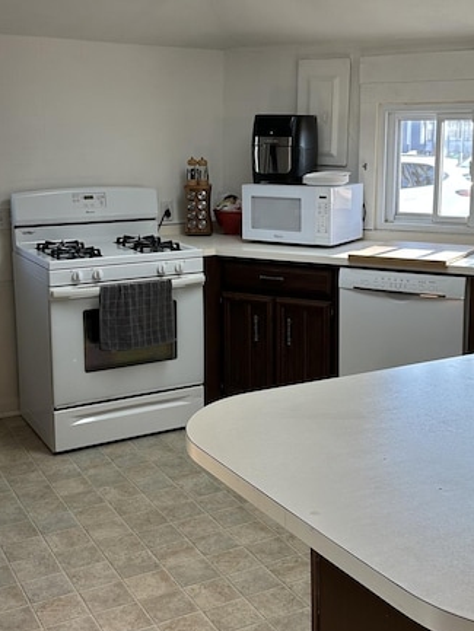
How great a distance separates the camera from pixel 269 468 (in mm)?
1383

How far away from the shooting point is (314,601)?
163 cm

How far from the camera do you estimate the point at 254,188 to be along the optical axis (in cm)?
431

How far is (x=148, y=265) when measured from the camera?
12.8 ft

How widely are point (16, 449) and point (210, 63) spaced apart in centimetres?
233

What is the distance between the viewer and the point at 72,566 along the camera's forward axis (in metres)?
2.96

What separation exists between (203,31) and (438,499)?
3634 mm

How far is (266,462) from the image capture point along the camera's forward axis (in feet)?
4.61

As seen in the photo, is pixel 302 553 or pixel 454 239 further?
pixel 454 239

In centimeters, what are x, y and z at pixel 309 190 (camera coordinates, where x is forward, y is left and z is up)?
(415, -36, 62)

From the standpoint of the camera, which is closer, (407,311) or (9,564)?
(9,564)

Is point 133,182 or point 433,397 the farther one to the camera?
point 133,182

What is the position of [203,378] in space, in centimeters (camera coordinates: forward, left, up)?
(424, 16, -31)

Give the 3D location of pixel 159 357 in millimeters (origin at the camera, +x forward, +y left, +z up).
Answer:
(4055, 363, -197)

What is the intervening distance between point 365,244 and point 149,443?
58.2 inches

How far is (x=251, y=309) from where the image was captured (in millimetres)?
4231

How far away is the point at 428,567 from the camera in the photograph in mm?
1050

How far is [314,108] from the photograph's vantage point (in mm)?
4541

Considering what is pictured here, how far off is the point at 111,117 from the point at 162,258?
0.97 metres

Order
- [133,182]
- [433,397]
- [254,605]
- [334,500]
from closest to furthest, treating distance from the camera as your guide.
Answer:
[334,500], [433,397], [254,605], [133,182]

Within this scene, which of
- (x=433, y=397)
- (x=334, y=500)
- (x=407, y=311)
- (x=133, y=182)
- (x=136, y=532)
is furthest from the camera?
(x=133, y=182)

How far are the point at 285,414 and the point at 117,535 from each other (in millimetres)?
1723

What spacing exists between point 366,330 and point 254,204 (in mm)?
930
